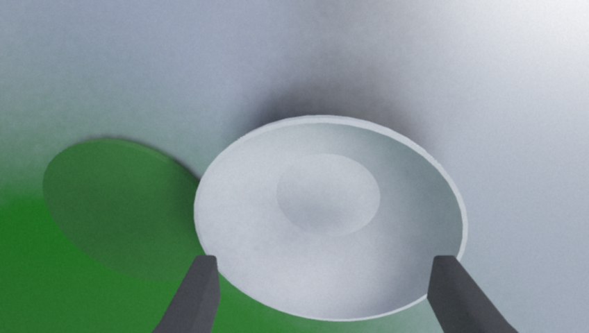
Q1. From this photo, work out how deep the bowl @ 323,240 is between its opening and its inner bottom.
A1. 2.9cm

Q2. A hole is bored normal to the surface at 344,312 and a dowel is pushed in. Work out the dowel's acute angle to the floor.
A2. 14 deg

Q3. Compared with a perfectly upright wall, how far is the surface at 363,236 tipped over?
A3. 60 deg

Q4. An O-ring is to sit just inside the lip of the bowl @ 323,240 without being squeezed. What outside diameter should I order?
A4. 10.8cm

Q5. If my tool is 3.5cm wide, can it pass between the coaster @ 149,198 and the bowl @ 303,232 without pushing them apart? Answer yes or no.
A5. no

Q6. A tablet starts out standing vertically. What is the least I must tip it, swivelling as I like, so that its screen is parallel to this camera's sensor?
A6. 56 deg

